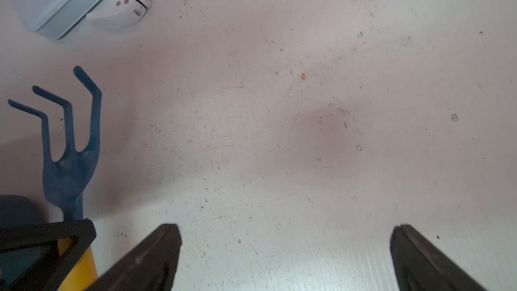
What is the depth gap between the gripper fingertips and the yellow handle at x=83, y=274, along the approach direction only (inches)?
About 1.3 inches.
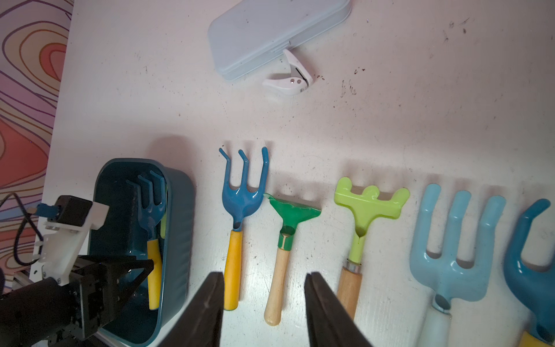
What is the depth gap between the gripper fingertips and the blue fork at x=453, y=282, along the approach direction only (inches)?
About 2.8 inches.
